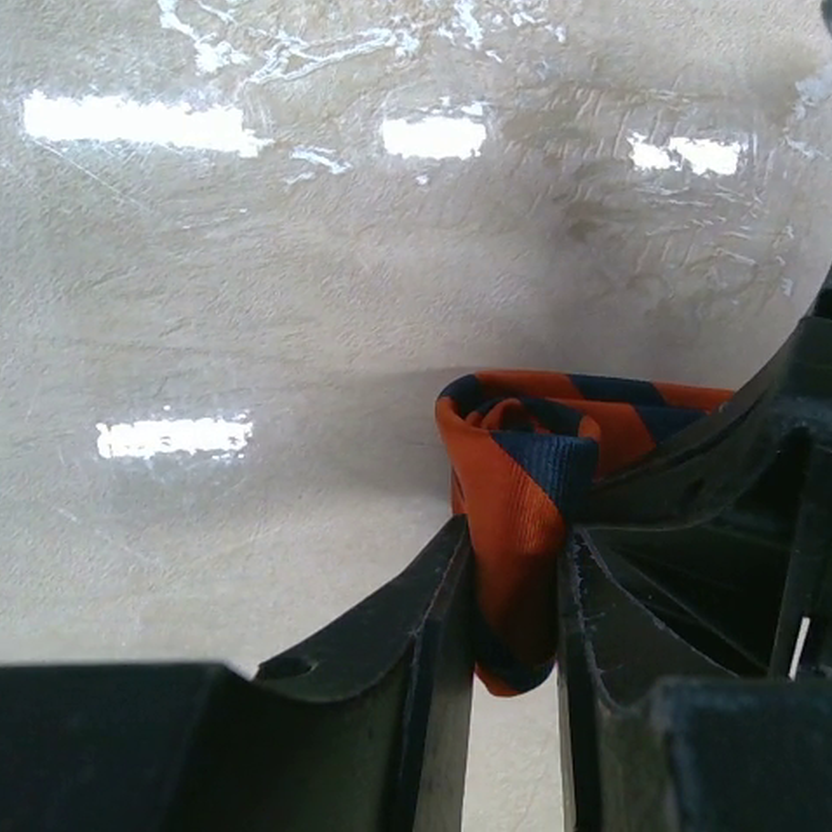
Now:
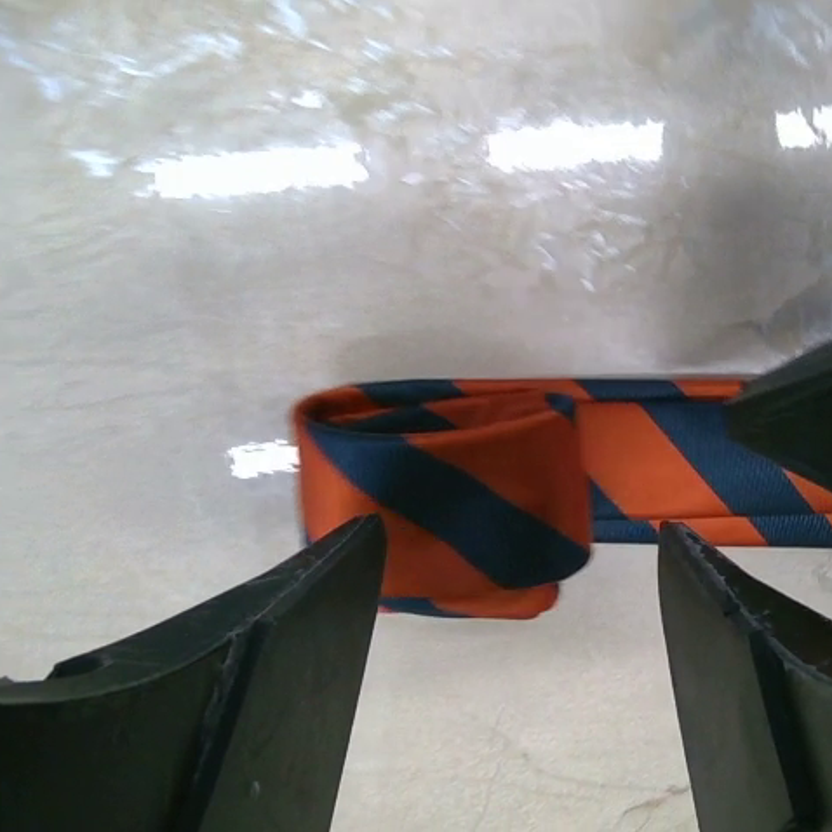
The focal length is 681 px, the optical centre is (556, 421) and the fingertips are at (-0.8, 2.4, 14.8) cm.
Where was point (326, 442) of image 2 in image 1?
[508, 436]
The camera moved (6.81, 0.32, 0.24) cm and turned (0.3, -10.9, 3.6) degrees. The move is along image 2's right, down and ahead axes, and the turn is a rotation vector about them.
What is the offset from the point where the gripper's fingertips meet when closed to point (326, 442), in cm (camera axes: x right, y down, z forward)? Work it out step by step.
In image 1: (508, 436)
Lens distortion: small
Corrected for the turn = (508, 436) rotated by (-0.3, 10.9, -3.6) degrees = (639, 439)
Disparity in x = 639 - 326 = 313 px
Pixels from centre = 639 - 556 = 83 px
Depth = (focal length * move right - pixels from centre * move ahead) / disparity = (681 * 6.81 - 83 * 0.24) / 313 = (4637.61 - 19.92) / 313 = 4617.69 / 313 = 14.8 cm
Right of the camera = (x - centre x) * depth / focal length = (326 - 556) * 14.8 / 681 = -5.0 cm
Down from the camera = (y - centre y) * depth / focal length = (442 - 421) * 14.8 / 681 = 0.5 cm
From the fingertips = (right, down, depth) - fingertips = (-5.0, 0.5, 14.8) - (-0.8, 2.4, 14.8) = (-4.2, -1.9, 0.0) cm
Would the fingertips close on that exact spot? maybe
